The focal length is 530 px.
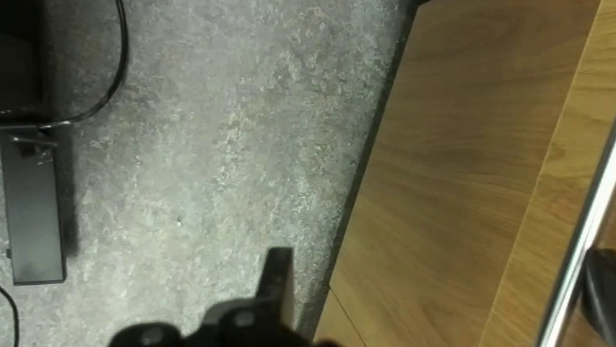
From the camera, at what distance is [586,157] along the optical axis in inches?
14.41

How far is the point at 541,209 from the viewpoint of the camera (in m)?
0.397

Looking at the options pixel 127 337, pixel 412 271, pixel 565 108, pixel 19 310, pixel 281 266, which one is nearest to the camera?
pixel 127 337

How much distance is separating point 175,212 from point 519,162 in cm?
59.9

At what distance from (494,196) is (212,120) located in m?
0.536

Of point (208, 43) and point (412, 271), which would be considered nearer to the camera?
point (412, 271)

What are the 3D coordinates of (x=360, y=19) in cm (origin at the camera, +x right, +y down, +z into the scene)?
(9.0, -25.9, 90.7)

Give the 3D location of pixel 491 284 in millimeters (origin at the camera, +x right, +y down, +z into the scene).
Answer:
(151, 91, 427)

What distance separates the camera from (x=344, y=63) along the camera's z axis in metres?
0.910

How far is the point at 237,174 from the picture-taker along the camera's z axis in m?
0.896

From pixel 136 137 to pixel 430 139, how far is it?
48.0cm

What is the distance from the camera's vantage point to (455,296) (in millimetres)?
474

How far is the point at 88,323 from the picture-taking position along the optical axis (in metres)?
0.883

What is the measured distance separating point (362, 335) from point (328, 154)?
0.359 m

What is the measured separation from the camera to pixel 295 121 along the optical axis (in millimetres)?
905

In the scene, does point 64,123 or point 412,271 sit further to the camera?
point 64,123

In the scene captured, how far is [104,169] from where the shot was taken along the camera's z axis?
2.823 ft

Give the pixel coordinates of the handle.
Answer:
(599, 200)
